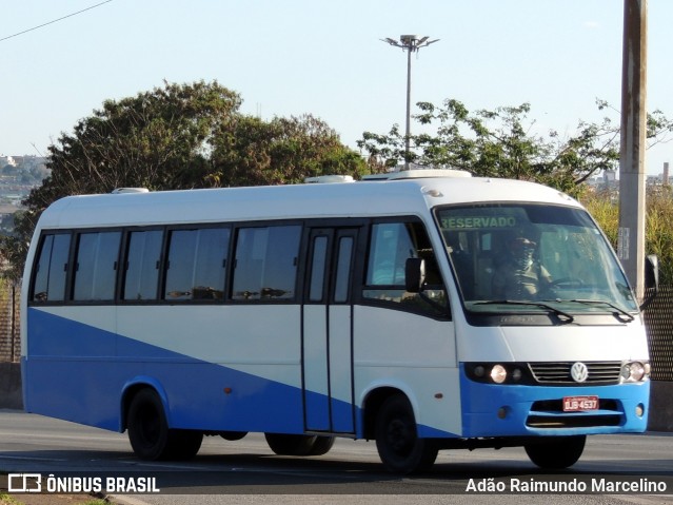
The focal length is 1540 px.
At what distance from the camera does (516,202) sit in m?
14.7

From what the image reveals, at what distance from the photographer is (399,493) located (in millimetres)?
12617

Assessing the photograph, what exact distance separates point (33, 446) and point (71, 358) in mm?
1696

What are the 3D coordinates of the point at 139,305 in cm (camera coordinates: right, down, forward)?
(-224, 60, 1745)

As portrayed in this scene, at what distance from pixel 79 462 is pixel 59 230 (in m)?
3.42

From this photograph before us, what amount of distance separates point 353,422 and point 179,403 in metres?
2.88

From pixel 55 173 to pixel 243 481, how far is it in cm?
5158

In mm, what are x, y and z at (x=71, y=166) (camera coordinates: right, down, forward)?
(-10870, -3537, 62941)

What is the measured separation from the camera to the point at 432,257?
46.4 ft

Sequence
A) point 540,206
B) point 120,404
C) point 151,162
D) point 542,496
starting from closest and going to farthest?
point 542,496 < point 540,206 < point 120,404 < point 151,162

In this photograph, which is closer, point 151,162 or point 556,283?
point 556,283

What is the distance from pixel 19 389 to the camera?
99.6ft

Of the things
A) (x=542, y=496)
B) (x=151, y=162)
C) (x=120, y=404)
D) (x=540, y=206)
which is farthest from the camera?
(x=151, y=162)

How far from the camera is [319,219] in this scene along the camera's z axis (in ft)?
50.9

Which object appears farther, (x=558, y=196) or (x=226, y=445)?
(x=226, y=445)

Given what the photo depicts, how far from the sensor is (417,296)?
46.3ft

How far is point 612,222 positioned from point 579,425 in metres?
18.1

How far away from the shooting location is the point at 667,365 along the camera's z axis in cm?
2261

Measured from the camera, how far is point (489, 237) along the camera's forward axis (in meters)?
14.2

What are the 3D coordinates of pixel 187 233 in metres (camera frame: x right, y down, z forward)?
(-1.65, -0.21, 17.09)

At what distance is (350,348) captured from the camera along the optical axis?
48.4 feet

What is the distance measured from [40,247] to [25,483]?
632 centimetres
